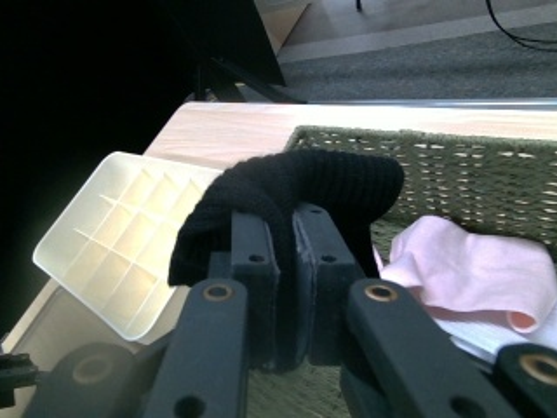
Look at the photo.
Q1. From where this photo was taken, how far away is the divider box at (117, 253) in inches? Reply in plain English.
A1. The camera is separated from the divider box at (117, 253) by 18in.

Q2. From where this photo was taken, how far away is the black sock at (293, 187) in inches? Reply in plain English.
A2. The camera is separated from the black sock at (293, 187) by 5in.

Q3. From where this photo was taken, how far away is the basket at (484, 175) in inches? Reply in plain English.
A3. The camera is separated from the basket at (484, 175) by 11in.

Q4. From where this photo was taken, how far away is the spot at (395, 63) in inches? Reply in plain English.
A4. The camera is separated from the spot at (395, 63) by 59in.

